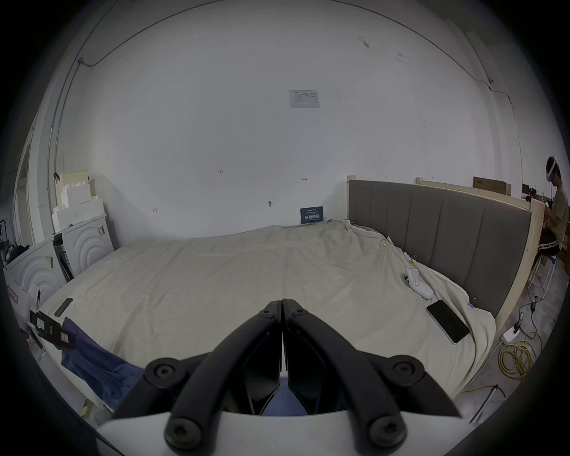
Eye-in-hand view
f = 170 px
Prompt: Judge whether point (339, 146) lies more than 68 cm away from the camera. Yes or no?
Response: Yes.

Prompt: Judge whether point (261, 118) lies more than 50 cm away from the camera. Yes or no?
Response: Yes.

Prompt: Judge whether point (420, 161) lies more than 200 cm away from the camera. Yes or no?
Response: No.

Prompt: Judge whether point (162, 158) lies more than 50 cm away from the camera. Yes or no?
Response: Yes.

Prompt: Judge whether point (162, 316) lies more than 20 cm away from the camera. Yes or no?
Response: Yes.

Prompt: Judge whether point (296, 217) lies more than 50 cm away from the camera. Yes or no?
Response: Yes.

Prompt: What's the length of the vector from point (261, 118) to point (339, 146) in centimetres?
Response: 62.2 cm.

